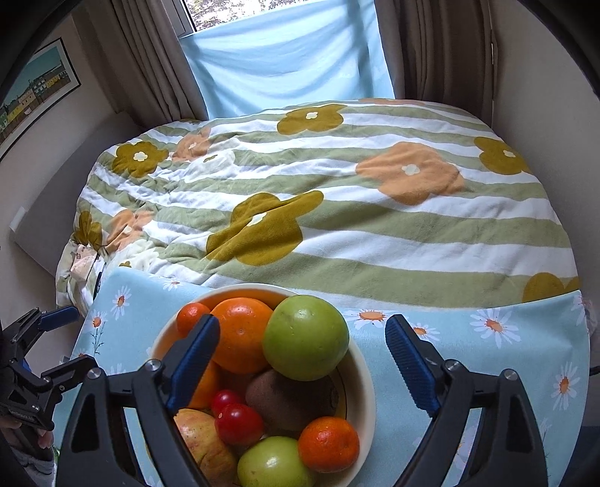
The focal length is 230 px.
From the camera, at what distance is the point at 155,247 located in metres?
0.621

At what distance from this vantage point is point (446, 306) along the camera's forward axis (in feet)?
1.081

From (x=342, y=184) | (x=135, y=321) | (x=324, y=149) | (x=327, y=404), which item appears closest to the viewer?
(x=327, y=404)

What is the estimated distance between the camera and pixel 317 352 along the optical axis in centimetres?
11.6

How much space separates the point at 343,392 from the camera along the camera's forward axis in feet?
0.452

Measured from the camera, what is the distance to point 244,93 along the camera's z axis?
1097 mm

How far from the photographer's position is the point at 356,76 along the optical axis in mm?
946

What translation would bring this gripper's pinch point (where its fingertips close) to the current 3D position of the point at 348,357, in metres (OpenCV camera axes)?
(0.031, 0.031, 0.012)

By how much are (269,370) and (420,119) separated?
0.896 metres

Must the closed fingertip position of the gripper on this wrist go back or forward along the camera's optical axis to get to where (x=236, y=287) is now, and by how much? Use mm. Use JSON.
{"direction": "forward", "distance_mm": 60}

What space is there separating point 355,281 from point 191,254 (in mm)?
419

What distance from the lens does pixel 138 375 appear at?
0.193 ft

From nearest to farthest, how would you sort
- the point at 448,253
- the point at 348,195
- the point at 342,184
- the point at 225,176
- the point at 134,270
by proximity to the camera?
1. the point at 134,270
2. the point at 448,253
3. the point at 348,195
4. the point at 342,184
5. the point at 225,176

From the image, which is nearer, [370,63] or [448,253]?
[448,253]

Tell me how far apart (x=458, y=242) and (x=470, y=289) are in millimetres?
108

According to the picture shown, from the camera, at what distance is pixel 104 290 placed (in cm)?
28.6

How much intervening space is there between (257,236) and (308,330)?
396mm

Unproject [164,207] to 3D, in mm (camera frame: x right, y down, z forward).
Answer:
(-505, -180, 735)

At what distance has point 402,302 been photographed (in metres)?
0.362

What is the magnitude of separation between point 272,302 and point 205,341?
9.1 cm

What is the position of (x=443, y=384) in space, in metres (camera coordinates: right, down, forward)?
(0.052, 0.047, 0.062)

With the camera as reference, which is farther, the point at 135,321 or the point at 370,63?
the point at 370,63

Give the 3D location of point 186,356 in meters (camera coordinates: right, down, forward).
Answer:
(-0.044, 0.039, 0.075)

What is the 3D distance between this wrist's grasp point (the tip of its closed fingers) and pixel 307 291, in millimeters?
285

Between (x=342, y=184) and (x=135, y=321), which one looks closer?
(x=135, y=321)

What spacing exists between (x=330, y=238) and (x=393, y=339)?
0.366 m

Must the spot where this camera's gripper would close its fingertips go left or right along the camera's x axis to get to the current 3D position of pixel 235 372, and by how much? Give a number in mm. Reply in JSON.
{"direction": "left", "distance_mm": 50}
